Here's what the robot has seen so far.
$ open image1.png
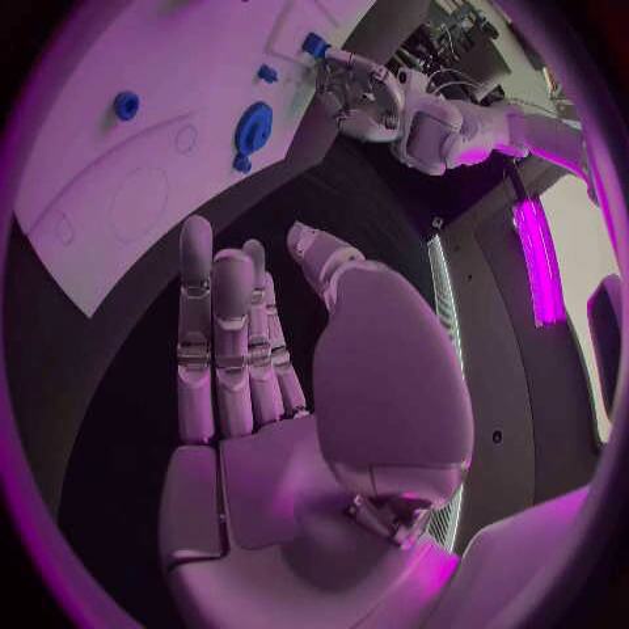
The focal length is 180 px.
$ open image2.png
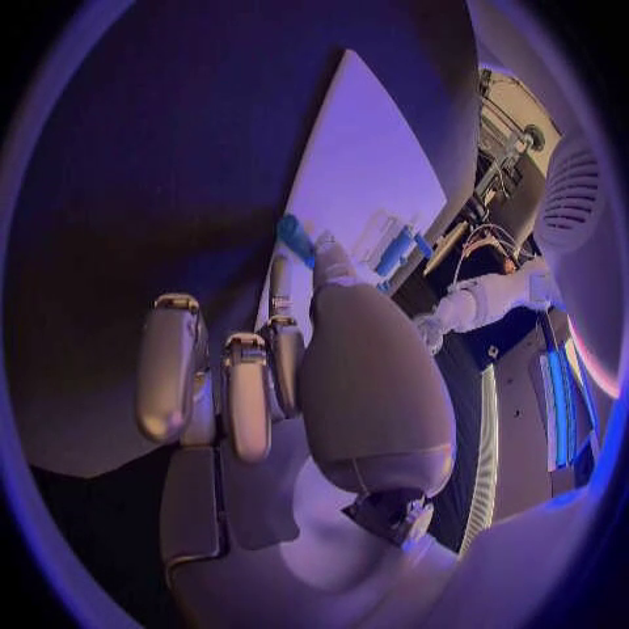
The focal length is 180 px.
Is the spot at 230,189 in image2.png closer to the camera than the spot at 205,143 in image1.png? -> yes
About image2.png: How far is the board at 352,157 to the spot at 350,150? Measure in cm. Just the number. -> 0.5
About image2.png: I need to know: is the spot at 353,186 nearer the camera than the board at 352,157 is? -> no
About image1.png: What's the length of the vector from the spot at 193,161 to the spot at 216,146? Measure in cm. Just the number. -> 3.0
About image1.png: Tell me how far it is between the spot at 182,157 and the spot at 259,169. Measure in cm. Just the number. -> 16.6
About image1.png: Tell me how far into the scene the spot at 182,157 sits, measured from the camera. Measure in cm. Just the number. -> 10.9
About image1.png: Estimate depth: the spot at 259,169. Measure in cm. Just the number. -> 25.1
